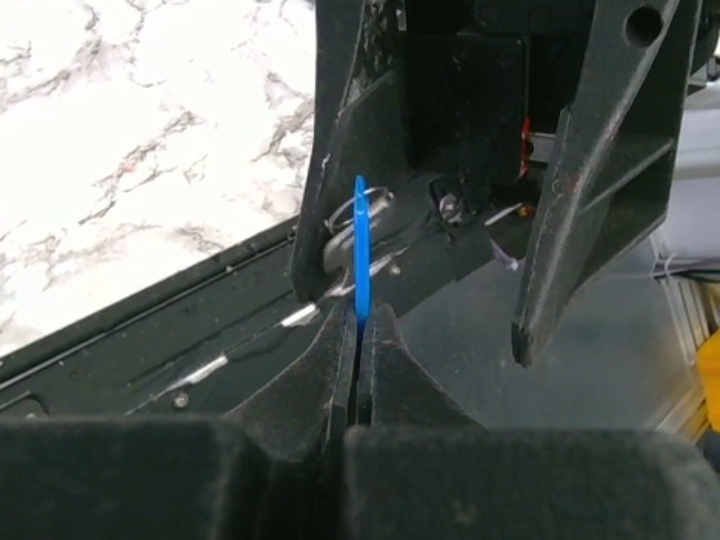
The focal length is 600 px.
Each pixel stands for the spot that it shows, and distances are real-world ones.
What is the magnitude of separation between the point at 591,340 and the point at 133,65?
0.647m

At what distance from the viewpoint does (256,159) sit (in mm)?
541

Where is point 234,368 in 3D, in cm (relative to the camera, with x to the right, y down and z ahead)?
(-10.8, 8.5, 53.5)

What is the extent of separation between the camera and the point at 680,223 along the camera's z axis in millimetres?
858

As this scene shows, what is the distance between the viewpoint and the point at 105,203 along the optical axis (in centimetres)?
47.5

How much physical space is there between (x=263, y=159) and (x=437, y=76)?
0.373m

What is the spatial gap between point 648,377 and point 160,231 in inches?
28.87

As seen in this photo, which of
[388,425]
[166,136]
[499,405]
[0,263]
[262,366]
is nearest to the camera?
[388,425]

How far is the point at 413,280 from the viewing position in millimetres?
637

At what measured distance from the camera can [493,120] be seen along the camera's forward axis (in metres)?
0.189

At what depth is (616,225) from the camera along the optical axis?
168 millimetres

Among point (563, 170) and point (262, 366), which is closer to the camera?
point (563, 170)

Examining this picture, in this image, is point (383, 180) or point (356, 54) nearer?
point (356, 54)

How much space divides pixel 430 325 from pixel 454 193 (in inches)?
5.79

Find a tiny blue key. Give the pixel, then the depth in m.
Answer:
(360, 256), 0.150 m

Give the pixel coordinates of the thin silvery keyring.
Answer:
(376, 214)

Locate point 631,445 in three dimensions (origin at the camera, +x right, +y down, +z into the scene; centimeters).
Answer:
(1.5, 1.0, 3.3)

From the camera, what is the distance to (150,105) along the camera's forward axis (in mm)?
489

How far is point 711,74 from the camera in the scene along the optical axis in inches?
11.22
